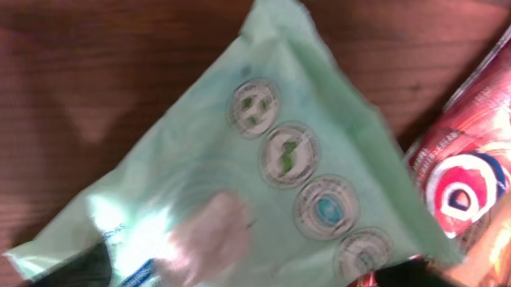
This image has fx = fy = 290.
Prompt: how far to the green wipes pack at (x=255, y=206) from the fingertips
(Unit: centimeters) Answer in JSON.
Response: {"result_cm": 2.4}

